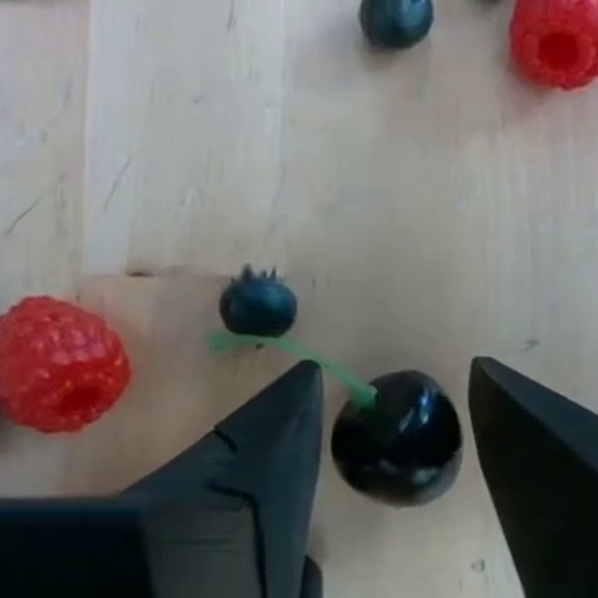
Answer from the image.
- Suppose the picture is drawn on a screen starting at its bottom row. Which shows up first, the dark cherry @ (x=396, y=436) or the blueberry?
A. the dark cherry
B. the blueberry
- A
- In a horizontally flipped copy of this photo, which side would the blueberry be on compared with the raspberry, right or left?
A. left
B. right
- A
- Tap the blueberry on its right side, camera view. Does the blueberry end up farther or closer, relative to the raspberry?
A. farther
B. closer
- B
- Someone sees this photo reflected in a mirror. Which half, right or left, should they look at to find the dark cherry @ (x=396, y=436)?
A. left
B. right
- A
